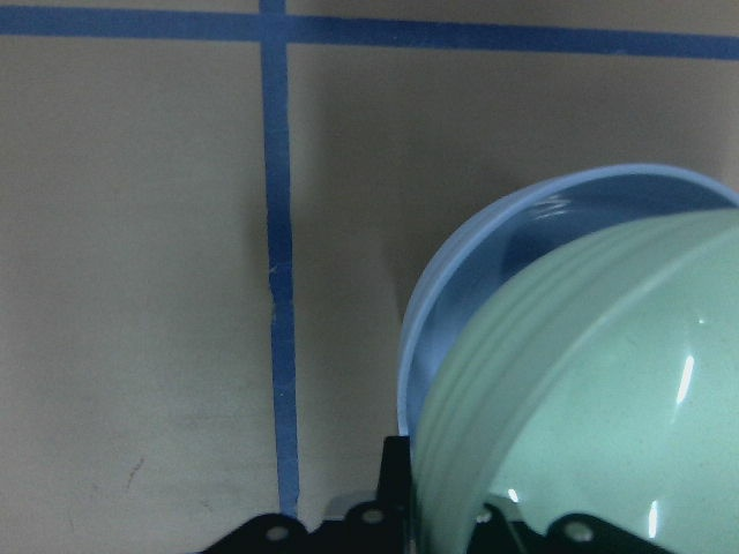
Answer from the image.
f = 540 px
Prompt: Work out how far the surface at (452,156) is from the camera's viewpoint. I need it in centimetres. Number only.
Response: 23

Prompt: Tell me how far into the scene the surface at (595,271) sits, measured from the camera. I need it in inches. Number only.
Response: 5

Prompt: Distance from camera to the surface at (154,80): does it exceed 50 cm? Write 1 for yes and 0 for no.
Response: 0

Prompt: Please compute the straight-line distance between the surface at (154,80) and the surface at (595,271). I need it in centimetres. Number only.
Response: 17

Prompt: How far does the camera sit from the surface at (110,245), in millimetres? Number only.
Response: 214

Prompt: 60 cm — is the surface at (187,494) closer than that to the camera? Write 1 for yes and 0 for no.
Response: 1

